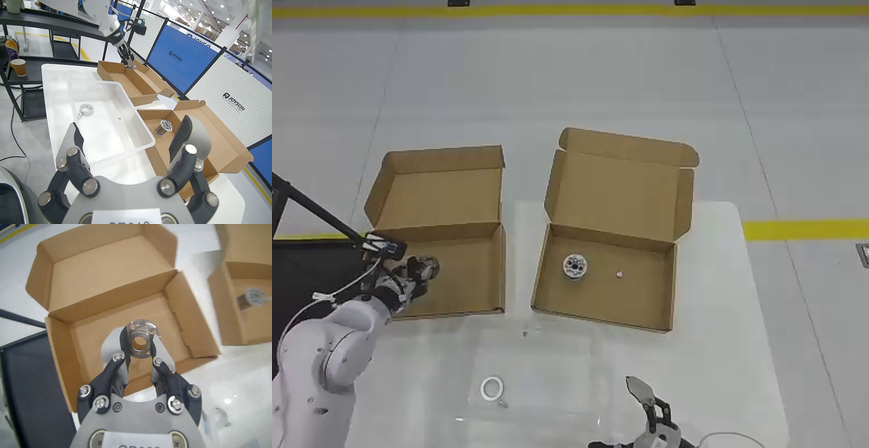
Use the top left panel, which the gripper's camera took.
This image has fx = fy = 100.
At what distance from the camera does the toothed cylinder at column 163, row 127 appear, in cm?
around 42.2 cm

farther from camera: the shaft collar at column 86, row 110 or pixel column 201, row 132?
the shaft collar at column 86, row 110

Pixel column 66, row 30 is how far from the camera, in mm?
around 522 mm

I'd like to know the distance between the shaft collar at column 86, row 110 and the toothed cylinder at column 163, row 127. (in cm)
around 30.3 cm

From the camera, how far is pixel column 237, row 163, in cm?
around 37.8 cm

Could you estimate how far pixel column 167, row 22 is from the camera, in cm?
around 210.6 cm

